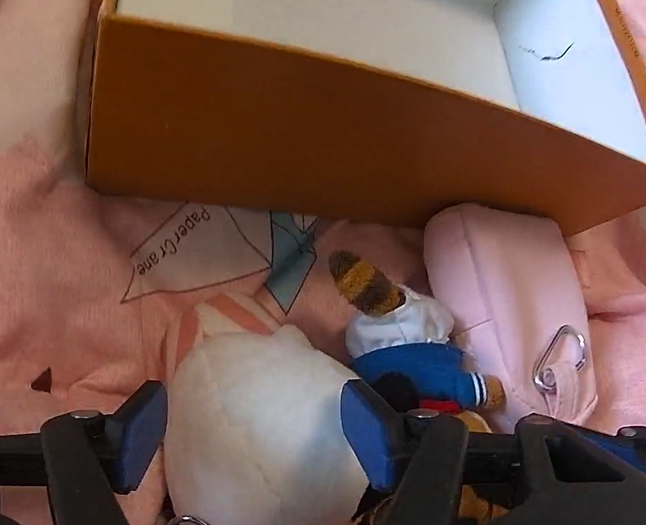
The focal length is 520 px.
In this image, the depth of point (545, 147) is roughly 194 mm.
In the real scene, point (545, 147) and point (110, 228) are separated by 187 mm, point to point.
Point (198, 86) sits 148 mm from the camera.
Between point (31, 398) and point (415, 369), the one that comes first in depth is point (31, 398).
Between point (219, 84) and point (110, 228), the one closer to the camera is point (219, 84).
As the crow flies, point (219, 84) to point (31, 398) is 126 mm.
